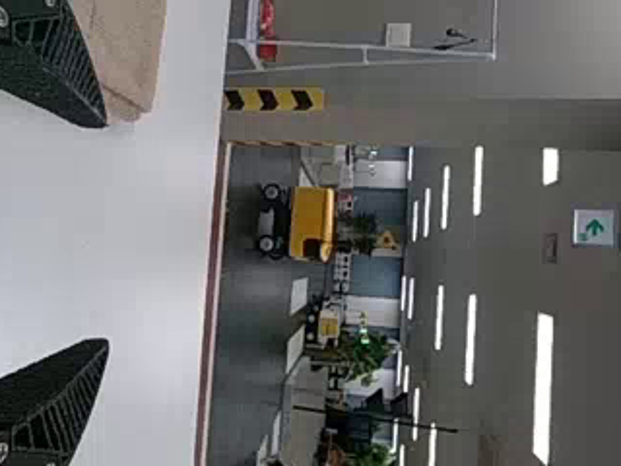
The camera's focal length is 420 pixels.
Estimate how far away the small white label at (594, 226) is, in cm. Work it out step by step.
True size ≈ 23.2 cm
Edges: (594, 210), (594, 245)
Size in pixels = 245 − 210 = 35 px
Distance = focal length × true size / size in pixels = 420 × 23.2 / 35 = 278.4 cm
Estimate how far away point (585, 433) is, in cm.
309.7
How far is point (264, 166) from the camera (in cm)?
449.9
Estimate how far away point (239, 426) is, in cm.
401.0
